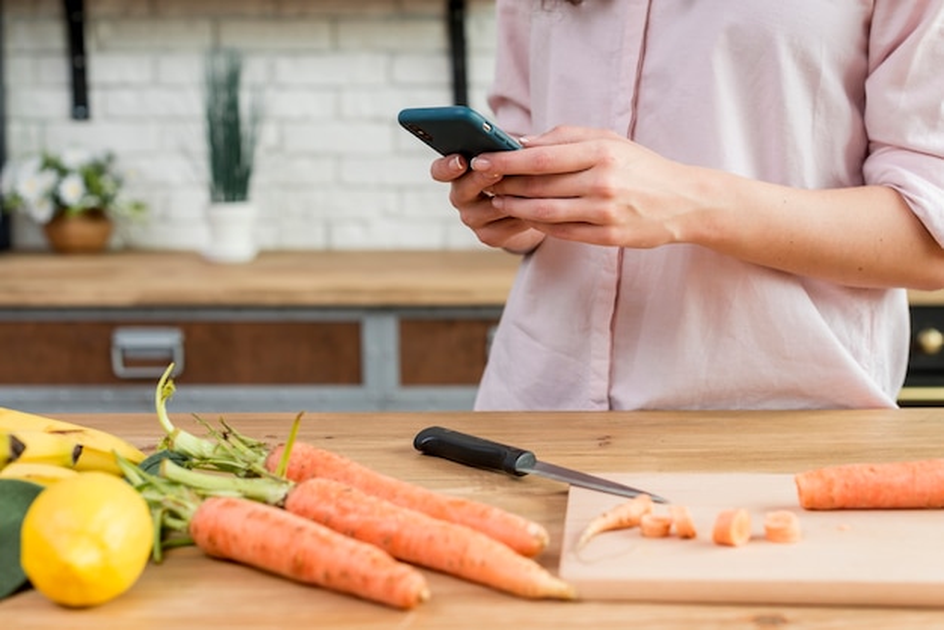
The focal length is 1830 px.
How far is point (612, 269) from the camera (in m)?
1.39
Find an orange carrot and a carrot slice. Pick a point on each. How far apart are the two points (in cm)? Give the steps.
Orange carrot: at (424, 538), depth ≈ 101.7 cm
Carrot slice: at (617, 517), depth ≈ 104.9 cm
Difference across the image ≈ 11.0 cm
Depth difference = 104.9 - 101.7 = 3.2 cm
Distance = √(difference across the image² + depth difference²) = √(11.0² + 3.2²) = 11.5 cm
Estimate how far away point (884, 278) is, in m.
1.28
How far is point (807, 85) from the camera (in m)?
1.31
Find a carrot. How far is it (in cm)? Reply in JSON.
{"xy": [341, 472], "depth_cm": 112.0}
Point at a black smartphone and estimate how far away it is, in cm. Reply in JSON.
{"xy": [456, 130], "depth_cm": 119.1}
